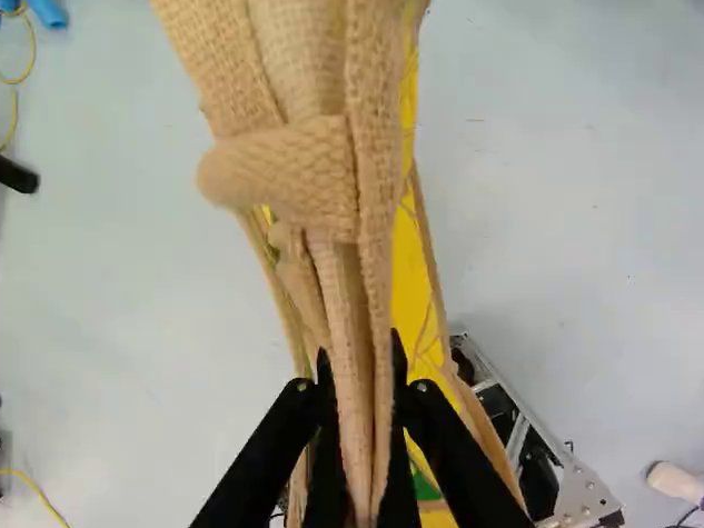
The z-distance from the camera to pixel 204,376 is 0.870 m.
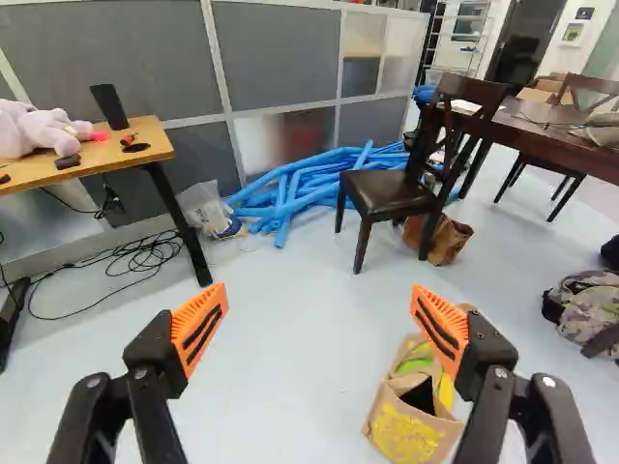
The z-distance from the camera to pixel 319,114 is 1.715 m.
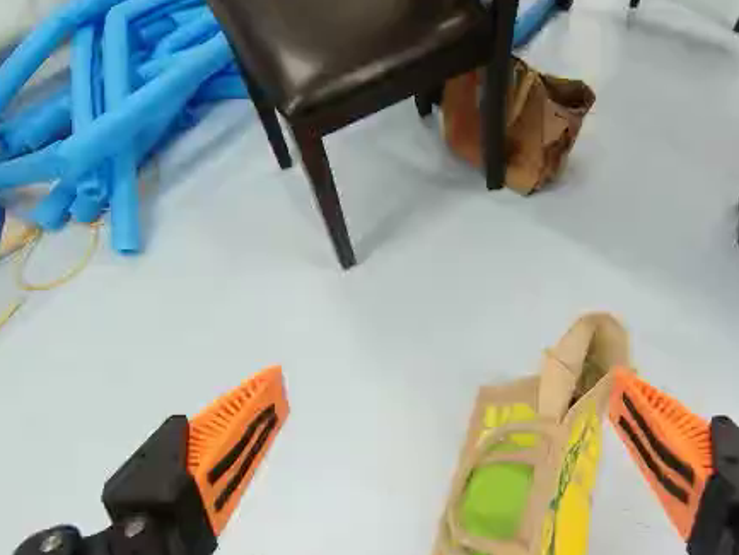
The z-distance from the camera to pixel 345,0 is 0.743 m.
